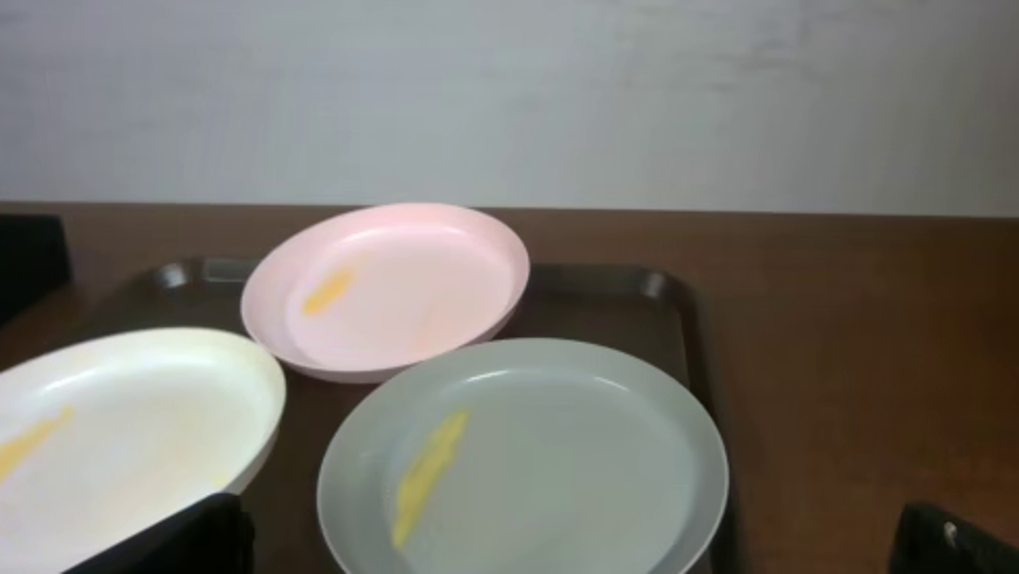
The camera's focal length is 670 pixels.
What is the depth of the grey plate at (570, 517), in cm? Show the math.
Real size ~ 18.6 cm
Edge pixels: (317, 492), (725, 492)
Apparent size = 725 - 317 = 408 px
Depth = focal length * real size / apparent size = 670 * 18.6 / 408 = 30.5 cm
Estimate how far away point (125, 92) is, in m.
0.604
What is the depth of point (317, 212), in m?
0.630
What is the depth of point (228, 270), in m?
0.516
